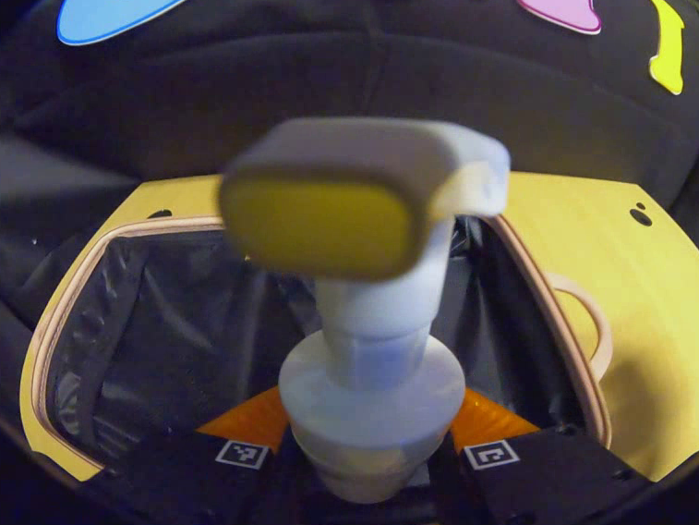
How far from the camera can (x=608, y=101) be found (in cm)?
27.7

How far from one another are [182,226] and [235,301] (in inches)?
5.44

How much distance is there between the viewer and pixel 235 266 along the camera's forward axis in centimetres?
28.0

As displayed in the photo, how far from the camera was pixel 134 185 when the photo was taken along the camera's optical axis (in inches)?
20.19

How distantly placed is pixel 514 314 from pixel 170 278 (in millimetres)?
326

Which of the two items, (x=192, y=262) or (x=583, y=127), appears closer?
(x=192, y=262)

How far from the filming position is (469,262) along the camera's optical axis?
1.003ft

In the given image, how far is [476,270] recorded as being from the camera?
0.967ft

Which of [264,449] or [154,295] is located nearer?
[264,449]

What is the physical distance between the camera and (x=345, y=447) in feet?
0.232

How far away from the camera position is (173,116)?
34.4 centimetres

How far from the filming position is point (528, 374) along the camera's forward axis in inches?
7.21

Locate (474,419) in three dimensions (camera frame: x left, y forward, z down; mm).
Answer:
(-43, 88, 66)

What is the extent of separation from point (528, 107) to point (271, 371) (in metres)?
0.489

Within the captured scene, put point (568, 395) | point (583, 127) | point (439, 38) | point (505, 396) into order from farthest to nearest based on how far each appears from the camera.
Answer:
point (583, 127) > point (439, 38) > point (505, 396) > point (568, 395)

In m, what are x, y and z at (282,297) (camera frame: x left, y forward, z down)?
(0.059, 0.256, 0.035)

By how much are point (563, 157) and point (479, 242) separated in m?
0.343

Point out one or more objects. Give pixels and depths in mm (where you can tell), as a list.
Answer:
- open pink suitcase [75,290]
- bare tabletop [666,328]
- white pump bottle [370,365]: 69 mm
- pink carry handle [603,334]: 241 mm
